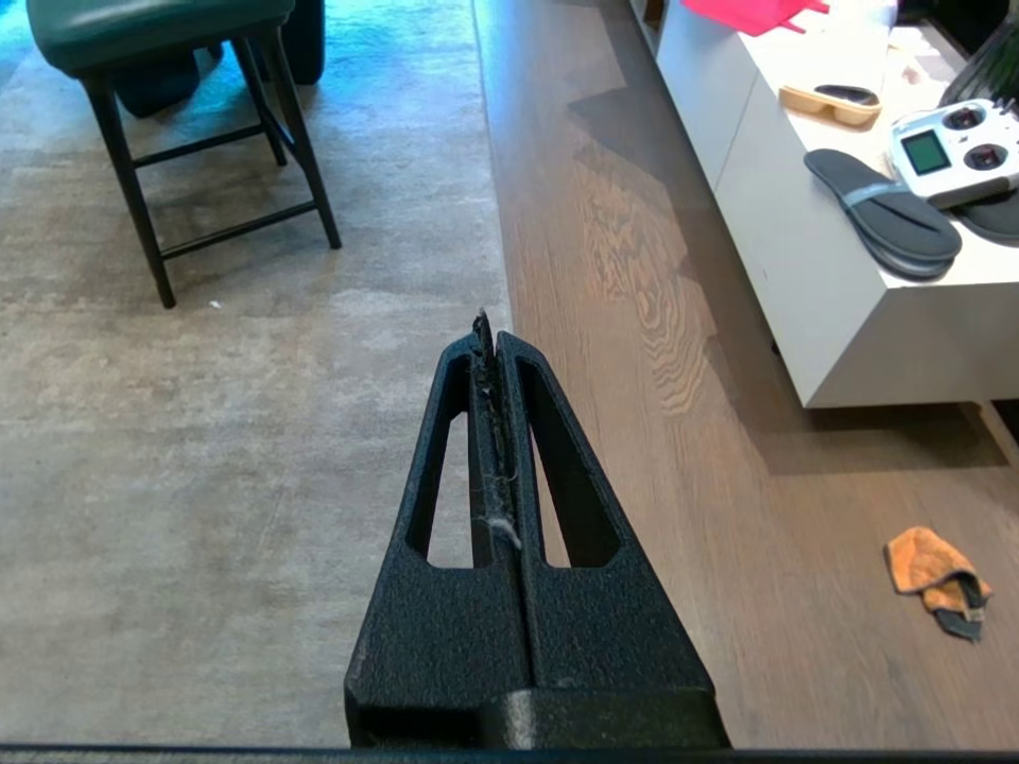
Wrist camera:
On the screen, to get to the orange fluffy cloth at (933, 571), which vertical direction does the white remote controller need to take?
down
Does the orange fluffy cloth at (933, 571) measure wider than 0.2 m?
nope
